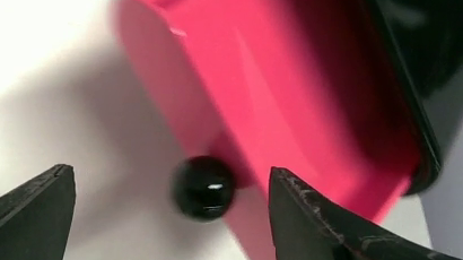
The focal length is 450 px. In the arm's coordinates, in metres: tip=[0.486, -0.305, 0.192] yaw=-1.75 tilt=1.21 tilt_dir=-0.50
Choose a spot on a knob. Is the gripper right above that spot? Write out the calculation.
Knob: pixel (206, 188)
Where the gripper would land: (8, 194)
Gap right in the image ≈ 0.040 m
Gap up in the image ≈ -0.001 m
Image right, in the arm's axes = (cos(yaw), sin(yaw)) = (cos(-1.75), sin(-1.75)) = (-0.178, -0.984)
Image up, in the arm's axes = (-sin(yaw), cos(yaw)) = (0.984, -0.178)
Move = gap right × image right + gap up × image up = 0.040 × (-0.178, -0.984) + (-0.001) × (0.984, -0.178) = (-0.008, -0.039) m
Goal = tip + move = (0.486, -0.305) + (-0.008, -0.039) = (0.478, -0.344) m
Distance to move = √((-0.008)² + (-0.039)²) = 0.040 m
Lined up (within 0.02 m)? 0.040 ≥ 0.02, so no
